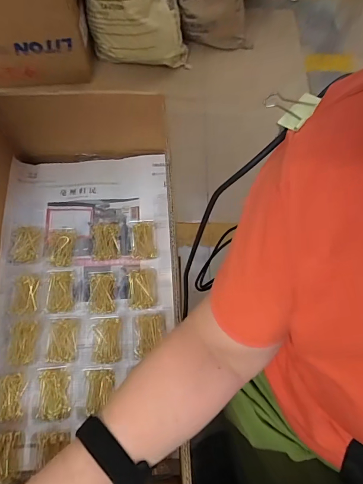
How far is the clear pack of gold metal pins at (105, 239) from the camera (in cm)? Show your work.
Opposite edges: (105, 222), (105, 260)
Actual size: about 7.2 cm
Apparent size = 260 - 222 = 38 px
Focal length: about 340 px
Distance = focal length * actual size / apparent size = 340 * 7.2 / 38 = 64.4 cm
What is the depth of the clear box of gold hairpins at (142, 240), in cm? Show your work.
Opposite edges: (144, 220), (144, 259)
Actual size: about 7.2 cm
Apparent size = 259 - 220 = 39 px
Distance = focal length * actual size / apparent size = 340 * 7.2 / 39 = 62.8 cm
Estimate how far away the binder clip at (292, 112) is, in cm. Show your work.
Opposite edges: (263, 102), (319, 103)
Actual size: about 3.8 cm
Apparent size = sqrt((319 - 263)^2 + (103 - 102)^2) = 56 px
Distance = focal length * actual size / apparent size = 340 * 3.8 / 56 = 23.1 cm
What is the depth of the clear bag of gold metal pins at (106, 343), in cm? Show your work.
Opposite edges: (106, 317), (106, 364)
Actual size: about 7.9 cm
Apparent size = 364 - 317 = 47 px
Distance = focal length * actual size / apparent size = 340 * 7.9 / 47 = 57.1 cm
